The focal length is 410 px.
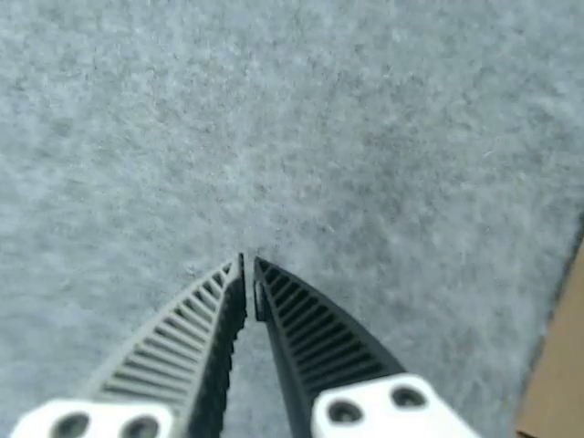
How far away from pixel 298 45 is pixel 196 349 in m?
0.146

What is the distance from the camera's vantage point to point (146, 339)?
92 millimetres

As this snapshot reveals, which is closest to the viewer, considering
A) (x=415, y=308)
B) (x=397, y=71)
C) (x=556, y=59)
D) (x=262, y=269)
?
(x=262, y=269)

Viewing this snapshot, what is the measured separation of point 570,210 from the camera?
0.194m

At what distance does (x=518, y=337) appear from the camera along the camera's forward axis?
0.570ft

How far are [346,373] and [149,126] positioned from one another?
0.419ft

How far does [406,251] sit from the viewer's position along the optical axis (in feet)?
0.571

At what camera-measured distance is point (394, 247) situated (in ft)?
0.569

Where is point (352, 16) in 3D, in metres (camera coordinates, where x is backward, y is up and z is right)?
(-0.197, 0.096, 0.030)

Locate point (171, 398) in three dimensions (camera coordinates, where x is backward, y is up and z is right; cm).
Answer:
(-7.8, -3.4, -2.3)

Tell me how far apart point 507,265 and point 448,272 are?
2.9 cm

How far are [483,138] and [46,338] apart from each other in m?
0.199

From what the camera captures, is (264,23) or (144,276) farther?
(264,23)

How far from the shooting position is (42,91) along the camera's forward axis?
0.163 metres

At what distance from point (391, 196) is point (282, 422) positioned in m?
0.100

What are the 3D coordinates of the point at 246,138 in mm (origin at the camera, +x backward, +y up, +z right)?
(-172, 34, -18)

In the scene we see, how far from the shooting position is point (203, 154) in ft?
0.550

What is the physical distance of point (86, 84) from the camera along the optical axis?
0.544 feet

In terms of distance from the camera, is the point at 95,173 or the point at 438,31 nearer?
the point at 95,173

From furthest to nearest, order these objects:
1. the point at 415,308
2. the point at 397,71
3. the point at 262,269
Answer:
the point at 397,71
the point at 415,308
the point at 262,269

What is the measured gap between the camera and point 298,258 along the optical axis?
16.5cm

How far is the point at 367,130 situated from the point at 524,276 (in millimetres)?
94

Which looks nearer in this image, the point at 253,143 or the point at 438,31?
the point at 253,143
